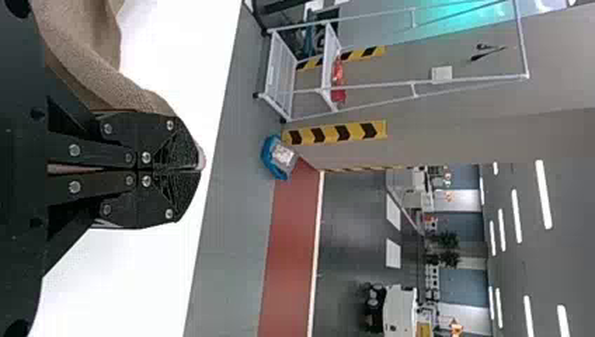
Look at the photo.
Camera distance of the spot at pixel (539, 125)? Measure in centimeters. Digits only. 178.6
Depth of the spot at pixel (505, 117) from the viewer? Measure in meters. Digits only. 1.736
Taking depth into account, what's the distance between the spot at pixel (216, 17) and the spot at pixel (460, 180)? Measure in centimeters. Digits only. 1465.8
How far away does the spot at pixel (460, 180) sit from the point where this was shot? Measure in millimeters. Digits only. 13321
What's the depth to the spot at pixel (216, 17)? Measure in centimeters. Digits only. 54.3
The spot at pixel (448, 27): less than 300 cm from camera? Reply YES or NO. YES
